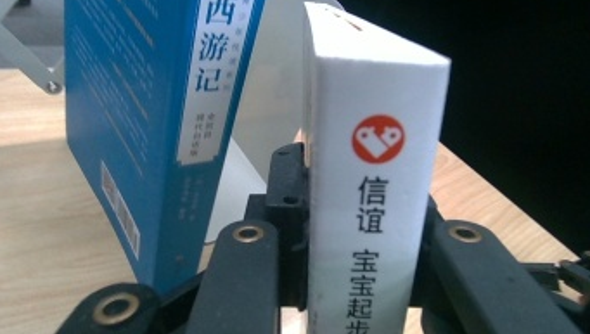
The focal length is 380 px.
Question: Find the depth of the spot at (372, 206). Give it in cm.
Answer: 6.7 cm

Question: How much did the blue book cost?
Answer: I can't tell the blue book's price from the photo.

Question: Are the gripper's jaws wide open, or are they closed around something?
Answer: The gripper looks closed around a white boxy object with a red logo.

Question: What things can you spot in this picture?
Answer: A blue book, a white boxy object, black gripper fingers and a wooden table.

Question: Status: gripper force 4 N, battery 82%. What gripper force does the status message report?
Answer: The status message reports a gripper force of 4 N.

